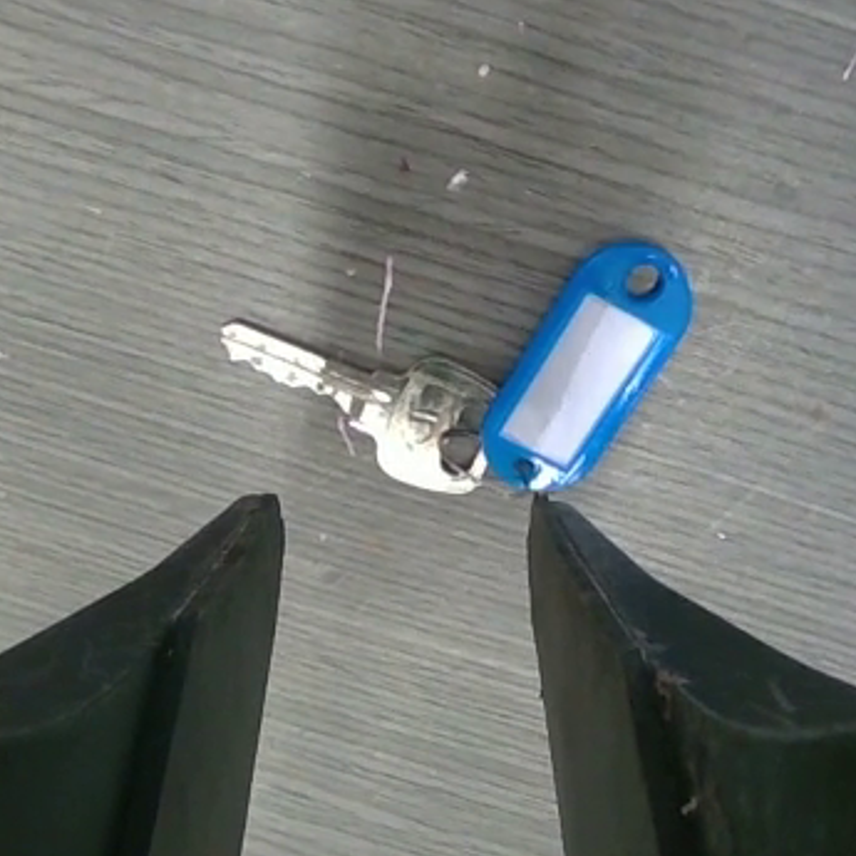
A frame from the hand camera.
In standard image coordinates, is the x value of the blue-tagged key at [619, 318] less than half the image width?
no
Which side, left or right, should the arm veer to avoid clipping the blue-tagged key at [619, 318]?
left
